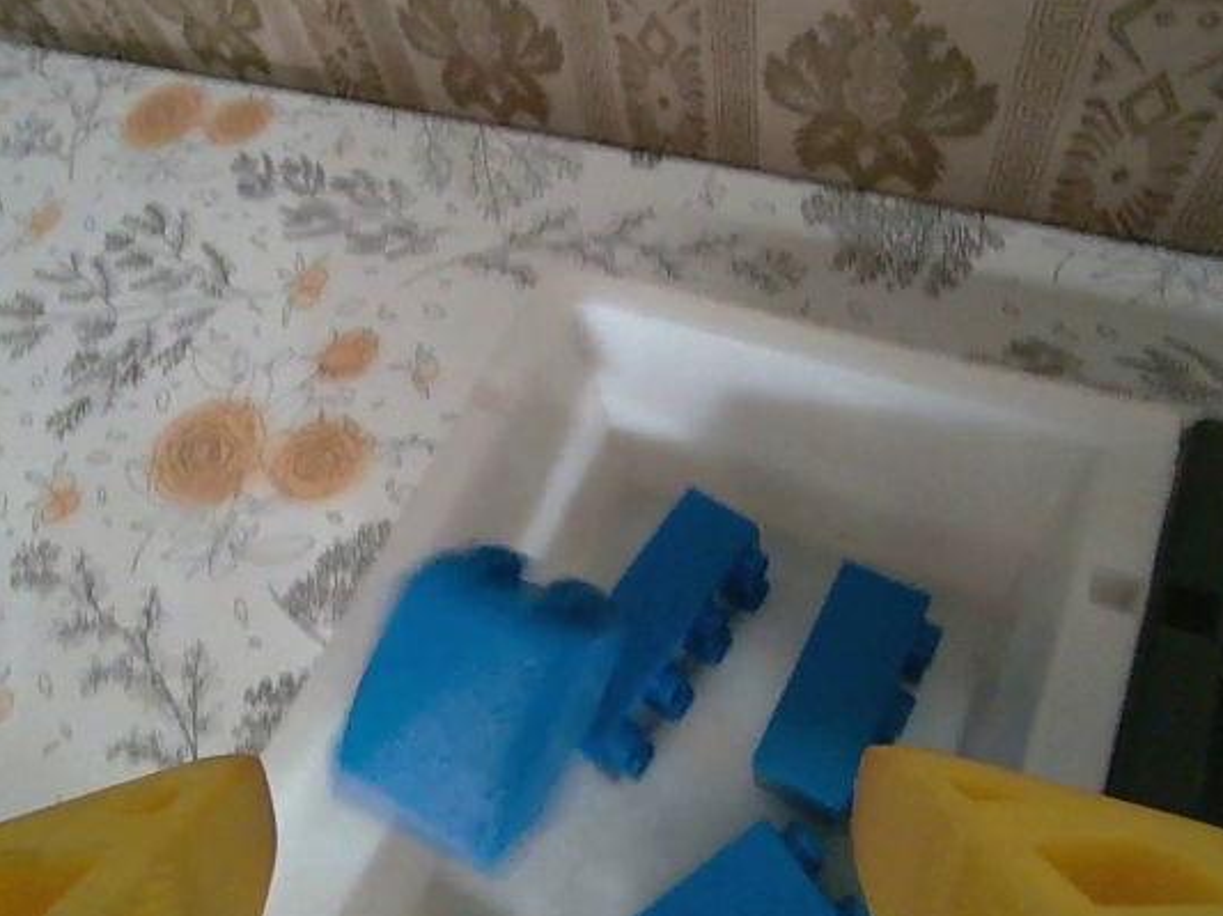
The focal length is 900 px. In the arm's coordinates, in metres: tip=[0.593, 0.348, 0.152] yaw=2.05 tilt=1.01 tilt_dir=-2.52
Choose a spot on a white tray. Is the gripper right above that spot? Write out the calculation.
White tray: at (1001, 490)
Spot straight below the gripper: (665, 888)
Gap right in the image ~ 0.071 m
Gap up in the image ~ 0.063 m
Image right, in the arm's axes = (cos(yaw), sin(yaw)) = (cos(2.05), sin(2.05)) = (-0.461, 0.887)
Image up, in the arm's axes = (-sin(yaw), cos(yaw)) = (-0.887, -0.461)
Move = gap right * image right + gap up * image up = 0.071 * (-0.461, 0.887) + 0.063 * (-0.887, -0.461) = (-0.089, 0.034) m
Goal = tip + move = (0.593, 0.348) + (-0.089, 0.034) = (0.504, 0.382) m
Length of the move = sqrt((-0.089)**2 + 0.034**2) = 0.095 m
Lined up (within 0.02 m)? 0.095 >= 0.02, so no
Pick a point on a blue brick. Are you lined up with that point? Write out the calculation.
Blue brick: at (487, 673)
Spot straight below the gripper: (665, 888)
Gap right in the image ~ -0.024 m
Gap up in the image ~ 0.030 m
Image right, in the arm's axes = (cos(yaw), sin(yaw)) = (cos(2.05), sin(2.05)) = (-0.461, 0.887)
Image up, in the arm's axes = (-sin(yaw), cos(yaw)) = (-0.887, -0.461)
Move = gap right * image right + gap up * image up = -0.024 * (-0.461, 0.887) + 0.030 * (-0.887, -0.461) = (-0.016, -0.035) m
Goal = tip + move = (0.593, 0.348) + (-0.016, -0.035) = (0.577, 0.313) m
Length of the move = sqrt((-0.016)**2 + (-0.035)**2) = 0.038 m
Lined up (within 0.02 m)? 0.038 >= 0.02, so no
